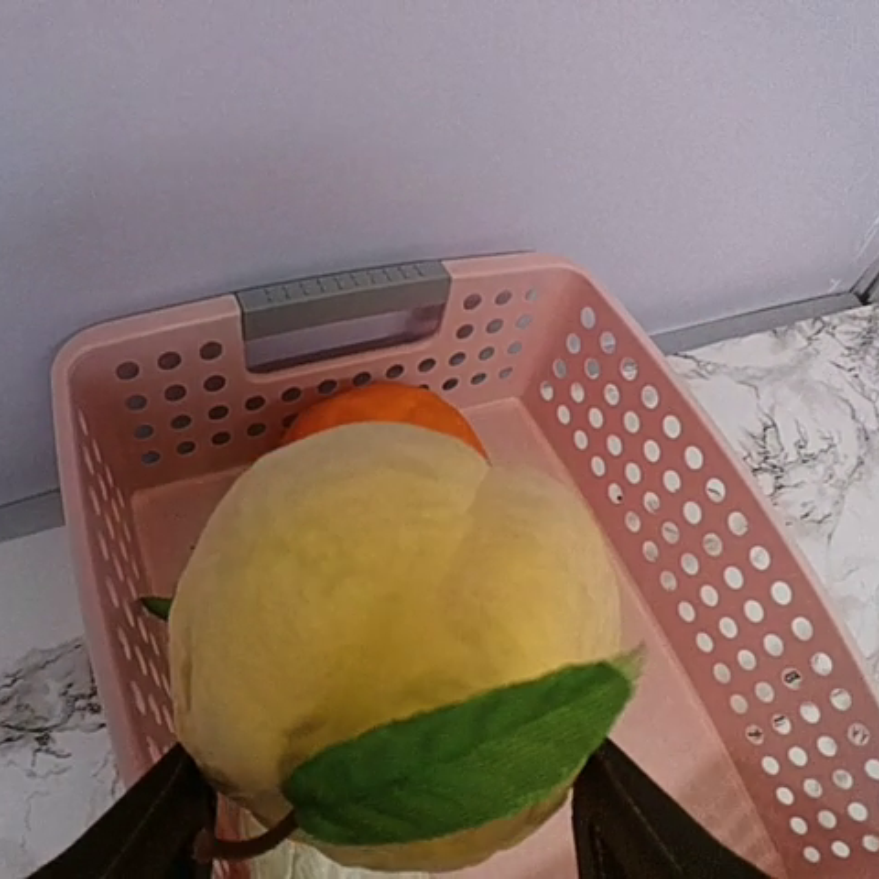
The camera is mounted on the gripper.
In a depth map coloured red for near and blue for far, would the grey handle be bluer than the yellow fruit at column 378, row 577? Format: JSON
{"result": "yes"}

Scanning this photo from bottom to top, which do you reach first, the grey handle or the yellow fruit at column 378, row 577? Format: JSON
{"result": "the yellow fruit"}

In a depth map where nearer surfaces are rendered brighter, which of the yellow fruit at column 378, row 577 or the grey handle would appear brighter? Format: JSON
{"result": "the yellow fruit"}

Which vertical edge of the frame is not the closest one to the grey handle, left or right? Format: JSON
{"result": "right"}

